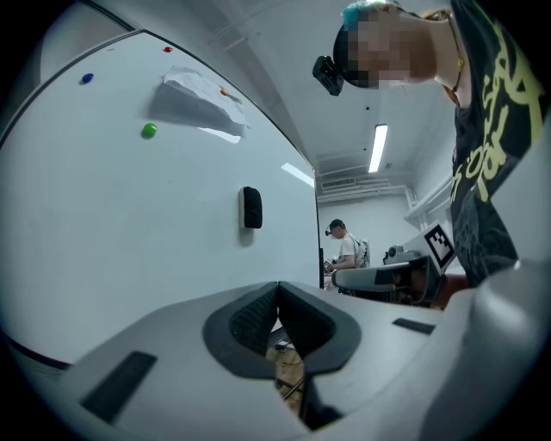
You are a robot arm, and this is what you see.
Q1. In terms of distance from the camera, by what margin does the surface at (264, 218) exceed the small dark block at pixel (251, 208)? Answer in inches. Just the number.
A1. 3.2

Q2. Camera-to-surface at (232, 286) range? Answer in inches. Just the number.
A2. 10.6

Q3. Any idea how far the small dark block at pixel (251, 208) is from the surface at (256, 201)? Answer in inches. Just the number.
A3. 1.0

Q4. From where the camera stands, is the surface at (256, 201) or the surface at (330, 109) closer?
A4. surface at (256, 201)

Q5. How far from the camera would you say the surface at (161, 211) is? Answer in inches. Just the number.
A5. 7.3

Q6. Depth reading at the surface at (377, 151)? Answer in inches. Just the number.
A6. 81.2

